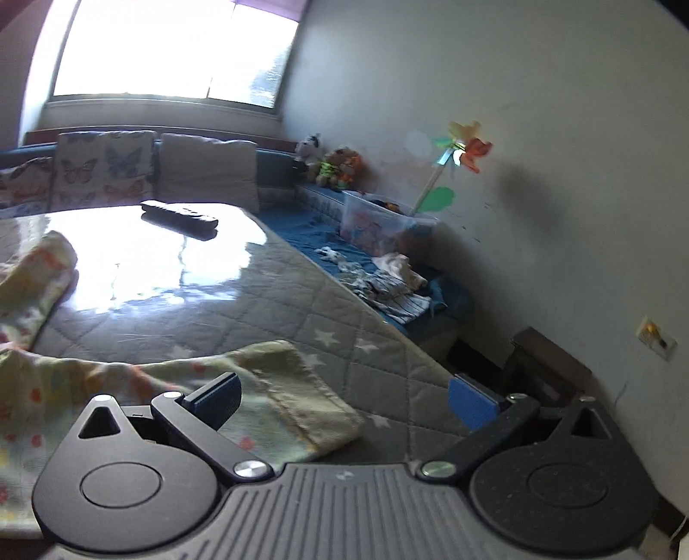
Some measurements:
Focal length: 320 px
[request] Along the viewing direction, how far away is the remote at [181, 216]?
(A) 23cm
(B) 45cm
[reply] (B)
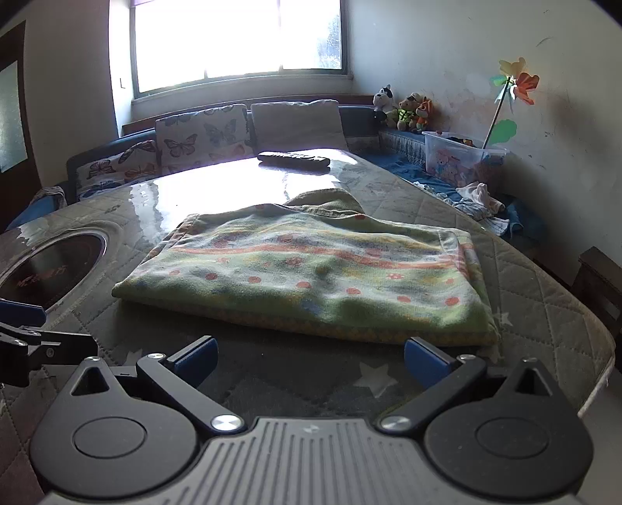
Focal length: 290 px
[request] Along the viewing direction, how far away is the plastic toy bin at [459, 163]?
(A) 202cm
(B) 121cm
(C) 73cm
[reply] (B)
